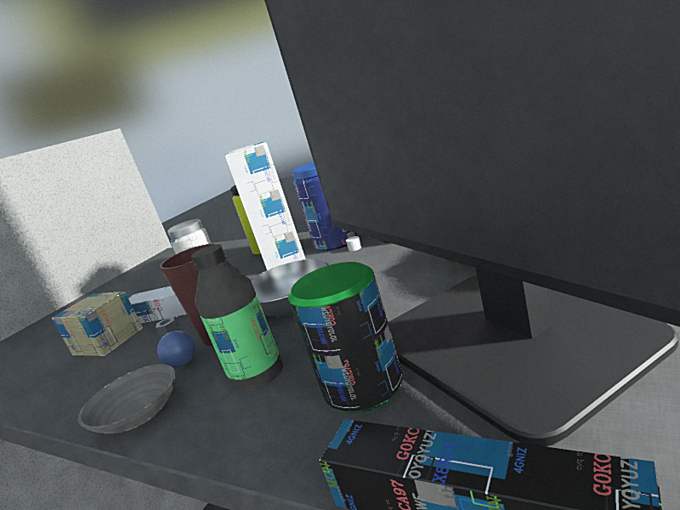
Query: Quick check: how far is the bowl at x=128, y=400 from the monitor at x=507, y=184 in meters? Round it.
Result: Looks like 0.44 m.
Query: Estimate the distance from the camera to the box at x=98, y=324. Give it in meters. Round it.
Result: About 0.64 m.
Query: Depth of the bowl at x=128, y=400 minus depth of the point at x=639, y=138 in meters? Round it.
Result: It's 0.26 m deeper.
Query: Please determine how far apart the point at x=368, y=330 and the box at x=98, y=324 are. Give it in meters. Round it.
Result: Around 0.46 m.
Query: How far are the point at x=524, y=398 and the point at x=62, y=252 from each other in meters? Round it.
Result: Just about 0.95 m.
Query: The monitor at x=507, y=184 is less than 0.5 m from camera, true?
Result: yep
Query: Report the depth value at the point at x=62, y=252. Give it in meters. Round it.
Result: Depth: 0.95 m.
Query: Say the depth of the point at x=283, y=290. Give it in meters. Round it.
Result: Maybe 0.66 m.
